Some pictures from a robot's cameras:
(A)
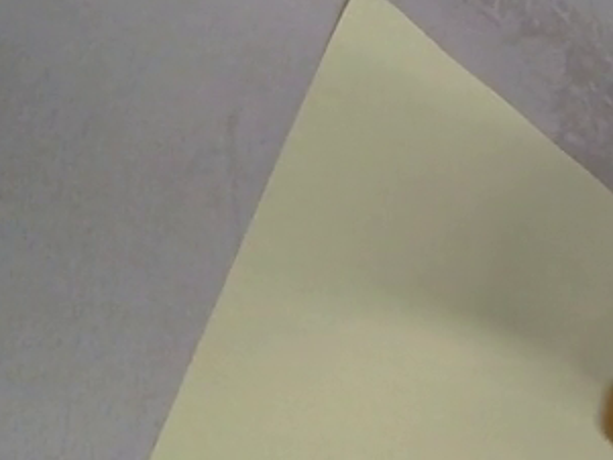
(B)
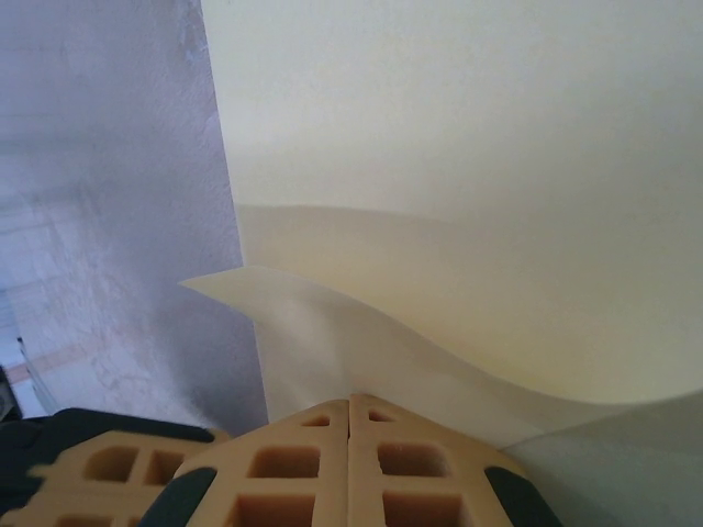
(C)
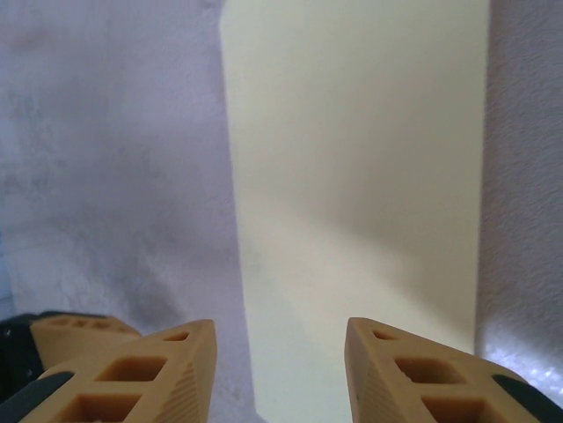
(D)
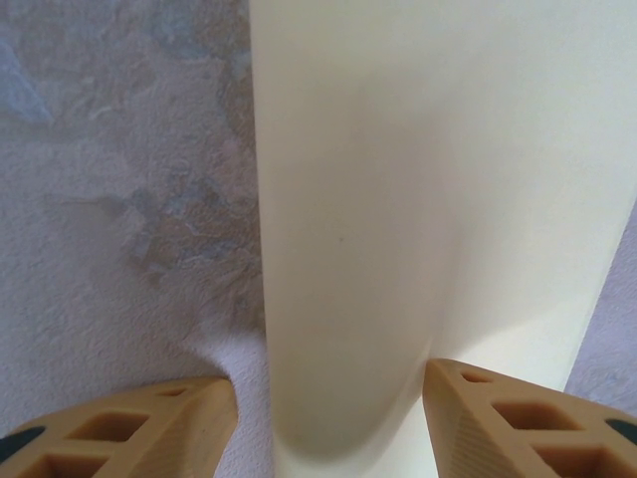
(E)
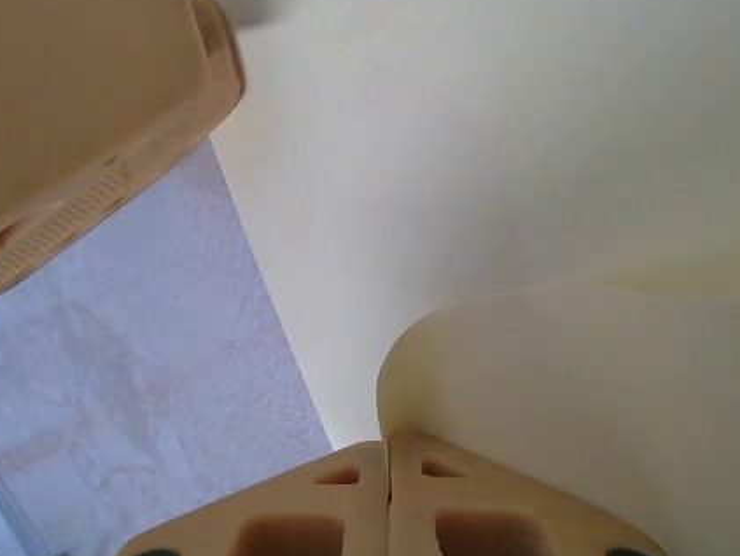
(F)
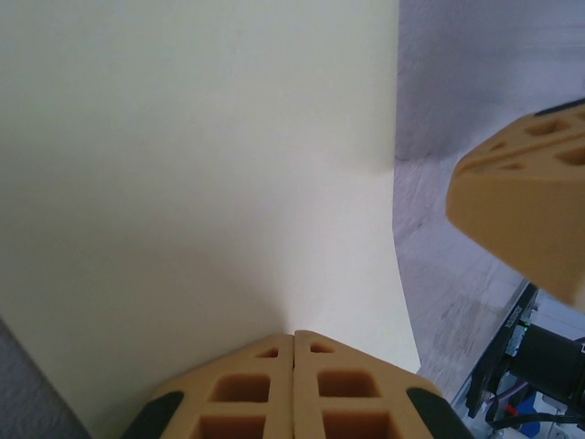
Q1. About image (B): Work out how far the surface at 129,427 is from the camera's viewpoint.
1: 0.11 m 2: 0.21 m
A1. 1

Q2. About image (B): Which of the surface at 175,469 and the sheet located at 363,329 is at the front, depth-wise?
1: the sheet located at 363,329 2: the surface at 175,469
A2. 1

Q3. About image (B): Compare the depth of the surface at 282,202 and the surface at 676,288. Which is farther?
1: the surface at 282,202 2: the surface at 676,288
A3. 1

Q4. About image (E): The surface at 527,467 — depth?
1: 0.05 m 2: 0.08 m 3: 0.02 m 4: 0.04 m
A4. 2

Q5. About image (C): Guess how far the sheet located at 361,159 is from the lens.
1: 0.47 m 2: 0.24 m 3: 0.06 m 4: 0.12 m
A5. 4

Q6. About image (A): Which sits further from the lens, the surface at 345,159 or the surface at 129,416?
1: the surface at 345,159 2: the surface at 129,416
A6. 1

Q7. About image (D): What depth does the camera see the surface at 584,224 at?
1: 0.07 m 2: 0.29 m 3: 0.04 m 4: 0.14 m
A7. 1

